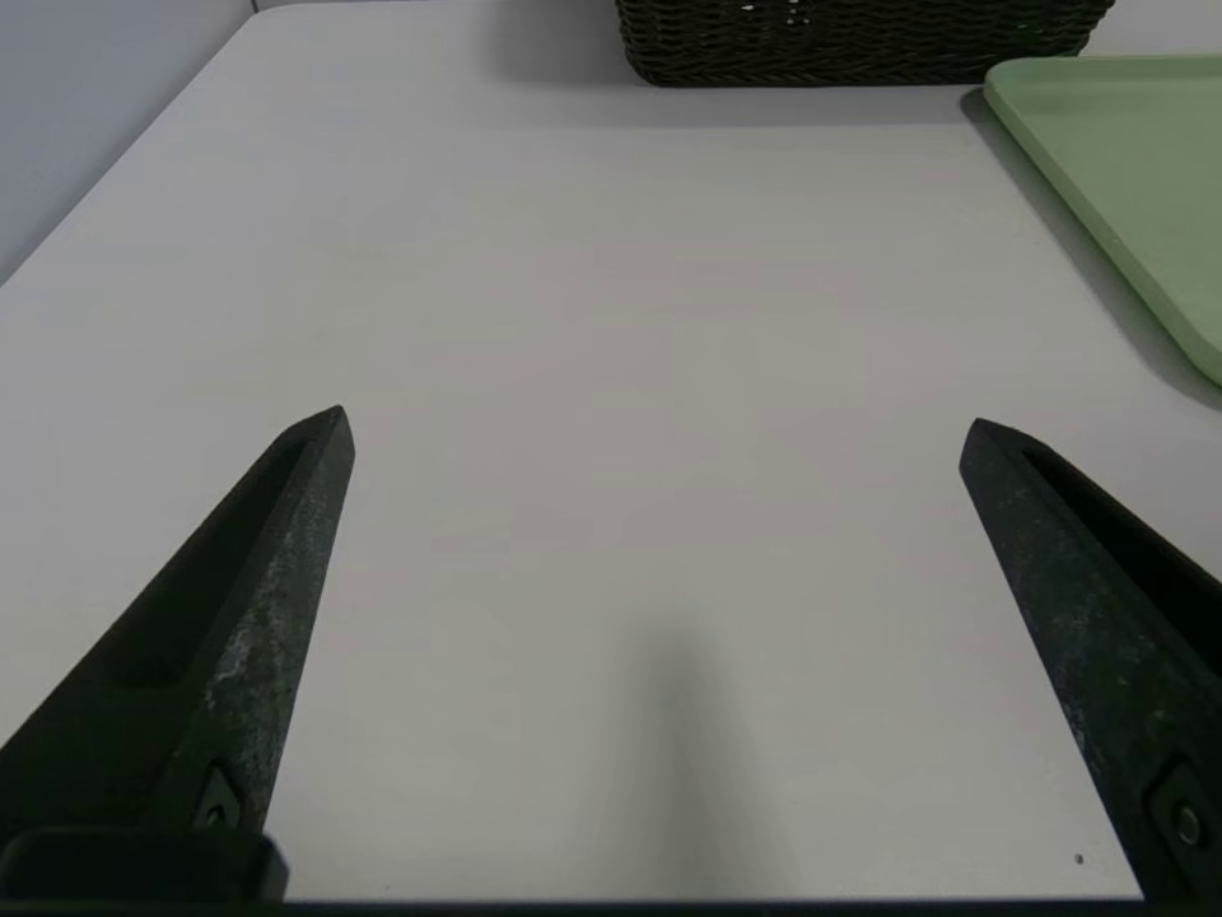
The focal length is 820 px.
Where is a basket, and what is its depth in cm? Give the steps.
Location: (703, 42)
Edge pixels: (624, 43), (1085, 43)
Apparent span = 1085 - 624 = 461 px
Real span: about 23.3 cm
Depth = focal length * real span / apparent span = 820 * 23.3 / 461 = 41.4 cm
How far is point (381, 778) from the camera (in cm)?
18.4
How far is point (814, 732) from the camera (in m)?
0.189
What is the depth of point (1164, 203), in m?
0.340
